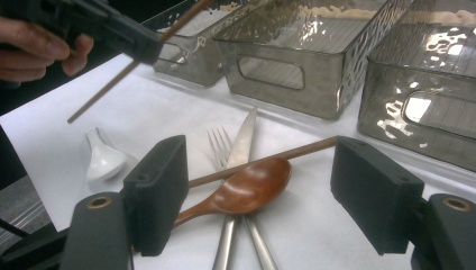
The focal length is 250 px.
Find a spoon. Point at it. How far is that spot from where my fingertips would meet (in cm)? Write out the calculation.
Where the fingertips would meet: pixel (256, 149), depth ≈ 11.2 cm
Spoon: pixel (256, 183), depth ≈ 18.6 cm
Forward = object depth - fingertip depth = 18.6 - 11.2 = 7.4 cm
Right of the fingertips ≈ 0.6 cm
Down from the fingertips ≈ 3.0 cm
Distance = √(forward² + right² + down²) = √(7.4² + 0.6² + 3.0²) = 8.0 cm
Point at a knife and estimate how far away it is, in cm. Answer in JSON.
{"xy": [238, 158], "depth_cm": 23.1}
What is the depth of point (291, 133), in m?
0.256
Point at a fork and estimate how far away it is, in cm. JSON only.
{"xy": [219, 137], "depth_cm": 27.4}
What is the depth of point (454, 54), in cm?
28.9
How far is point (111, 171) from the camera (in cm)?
25.7
